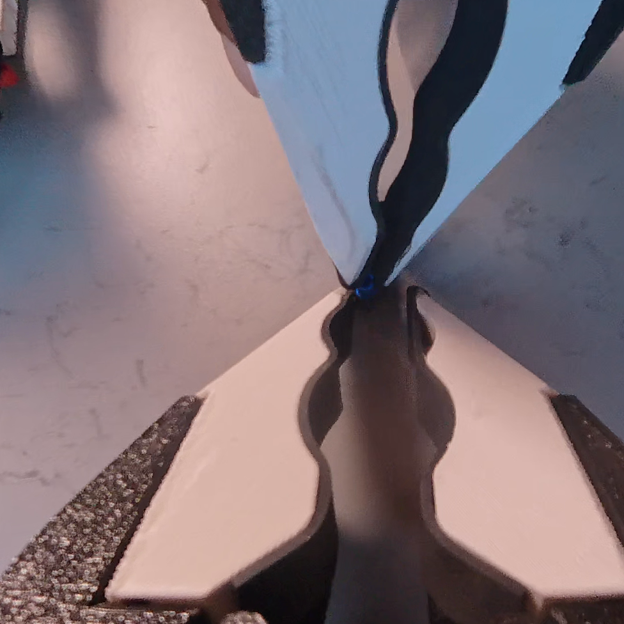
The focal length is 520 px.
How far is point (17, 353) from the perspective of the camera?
165 mm

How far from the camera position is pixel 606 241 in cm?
14.9

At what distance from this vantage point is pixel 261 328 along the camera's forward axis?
0.515ft

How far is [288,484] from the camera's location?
7.8 centimetres

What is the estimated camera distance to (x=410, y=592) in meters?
0.13

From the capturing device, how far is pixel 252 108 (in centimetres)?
18.0

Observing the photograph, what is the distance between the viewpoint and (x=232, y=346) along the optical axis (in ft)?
0.51

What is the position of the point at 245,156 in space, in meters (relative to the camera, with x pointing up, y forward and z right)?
(0.048, 0.175, -0.019)

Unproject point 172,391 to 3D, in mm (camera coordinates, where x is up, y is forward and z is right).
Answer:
(-24, 155, -39)

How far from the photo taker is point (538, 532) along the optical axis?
6.5 centimetres

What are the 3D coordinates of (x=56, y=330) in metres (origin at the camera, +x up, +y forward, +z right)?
(-0.007, 0.165, -0.073)

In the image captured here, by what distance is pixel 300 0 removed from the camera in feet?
0.27
